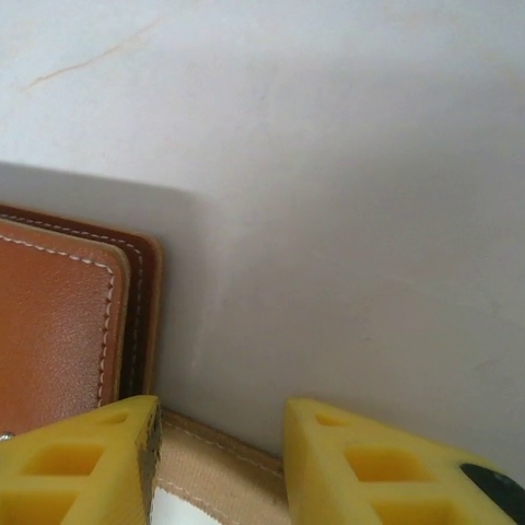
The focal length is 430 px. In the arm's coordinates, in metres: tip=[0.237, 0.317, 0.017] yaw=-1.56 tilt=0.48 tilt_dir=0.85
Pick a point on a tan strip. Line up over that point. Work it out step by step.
Tan strip: pixel (207, 470)
Where the gripper would land: (228, 407)
Gap right in the picture ≈ -0.002 m
Gap up in the picture ≈ -0.013 m
Picture right, in the arm's axes = (cos(yaw), sin(yaw)) = (cos(-1.56), sin(-1.56)) = (0.011, -1.000)
Picture up, in the arm's axes = (-sin(yaw), cos(yaw)) = (1.000, 0.011)
Move = gap right * picture right + gap up * picture up = -0.002 * (0.011, -1.000) + (-0.013) * (1.000, 0.011) = (-0.013, 0.002) m
Goal = tip + move = (0.237, 0.317) + (-0.013, 0.002) = (0.224, 0.319) m
Length of the move = sqrt((-0.013)^2 + 0.002^2) = 0.013 m
Already lined up (within 0.02 m)? 0.013 < 0.02, so yes
